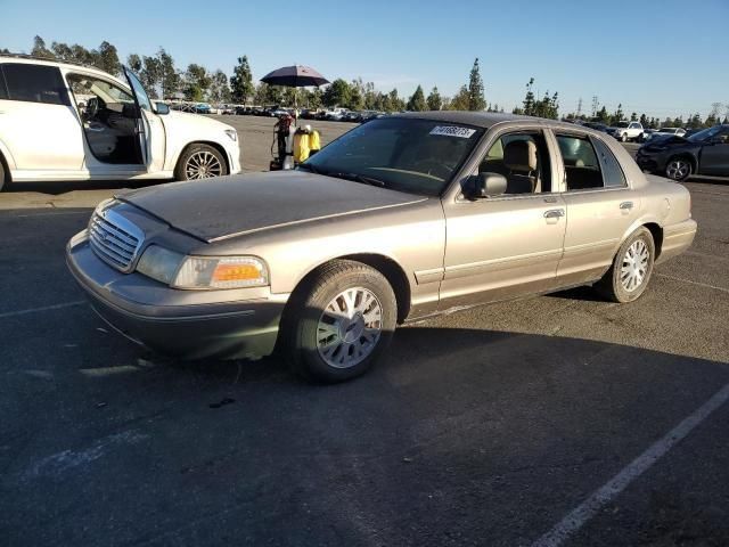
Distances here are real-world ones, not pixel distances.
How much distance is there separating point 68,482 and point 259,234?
1.38 meters

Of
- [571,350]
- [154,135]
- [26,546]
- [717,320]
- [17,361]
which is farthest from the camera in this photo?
[154,135]

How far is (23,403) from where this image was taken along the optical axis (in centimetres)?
291

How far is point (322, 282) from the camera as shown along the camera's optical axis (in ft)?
10.1

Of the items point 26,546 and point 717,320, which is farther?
point 717,320

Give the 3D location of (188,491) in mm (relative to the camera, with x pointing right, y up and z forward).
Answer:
(-717, -889, 2381)

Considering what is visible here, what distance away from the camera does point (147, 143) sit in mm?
8141

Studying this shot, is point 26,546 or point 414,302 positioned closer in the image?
point 26,546

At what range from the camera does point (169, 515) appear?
224 cm

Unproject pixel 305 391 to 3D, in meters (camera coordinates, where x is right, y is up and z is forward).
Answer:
(-0.32, -0.65, 3.23)

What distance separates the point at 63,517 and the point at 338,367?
60.8 inches

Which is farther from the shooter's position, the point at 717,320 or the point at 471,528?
the point at 717,320

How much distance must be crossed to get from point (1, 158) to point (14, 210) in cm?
85

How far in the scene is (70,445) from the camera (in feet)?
8.61

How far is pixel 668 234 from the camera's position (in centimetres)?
537

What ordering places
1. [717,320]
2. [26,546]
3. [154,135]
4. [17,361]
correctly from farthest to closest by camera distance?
1. [154,135]
2. [717,320]
3. [17,361]
4. [26,546]

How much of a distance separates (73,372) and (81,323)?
75cm

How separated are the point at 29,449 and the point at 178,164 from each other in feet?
21.7

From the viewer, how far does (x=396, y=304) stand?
3.56 m

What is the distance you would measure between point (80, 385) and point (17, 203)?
5.78 m

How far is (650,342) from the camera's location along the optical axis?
14.2 feet

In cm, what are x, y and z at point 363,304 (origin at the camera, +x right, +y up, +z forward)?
(0, -18, 333)

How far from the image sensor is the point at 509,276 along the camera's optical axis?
4043 millimetres
